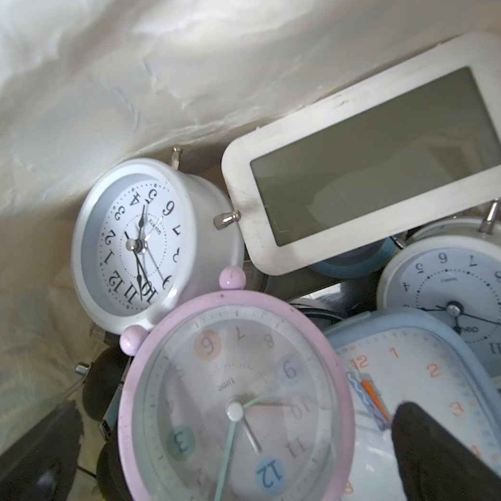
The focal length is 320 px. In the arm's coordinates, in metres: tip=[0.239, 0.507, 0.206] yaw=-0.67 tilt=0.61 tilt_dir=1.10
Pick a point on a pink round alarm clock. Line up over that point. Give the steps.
Pink round alarm clock: at (238, 414)
Going straight down, the gripper lands at: (250, 388)
Error right in the image ≈ -0.005 m
Error up in the image ≈ -0.010 m
Image right, in the arm's axes = (cos(yaw), sin(yaw)) = (cos(-0.67), sin(-0.67)) = (0.784, -0.621)
Image up, in the arm's axes = (-sin(yaw), cos(yaw)) = (0.621, 0.784)
Move = error right * image right + error up * image up = -0.005 * (0.784, -0.621) + (-0.010) * (0.621, 0.784) = (-0.010, -0.005) m
Target = tip + move = (0.239, 0.507) + (-0.010, -0.005) = (0.229, 0.502) m
Length of the move = sqrt((-0.010)^2 + (-0.005)^2) = 0.011 m
Lined up before the move (within 0.02 m)? 0.011 < 0.02, so yes
